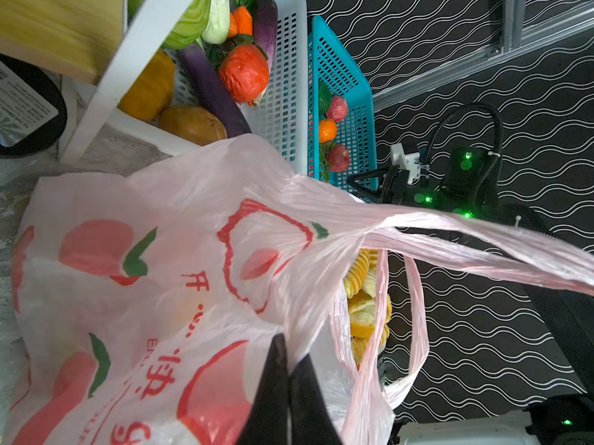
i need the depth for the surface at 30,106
The surface at 30,106 sits about 0.197 meters away.

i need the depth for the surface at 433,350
The surface at 433,350 sits about 0.680 meters away.

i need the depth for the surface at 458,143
The surface at 458,143 sits about 0.662 meters away.

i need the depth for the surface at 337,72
The surface at 337,72 sits about 0.552 meters away.

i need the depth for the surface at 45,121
The surface at 45,121 sits about 0.203 meters away.

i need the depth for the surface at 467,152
The surface at 467,152 sits about 0.391 meters away.

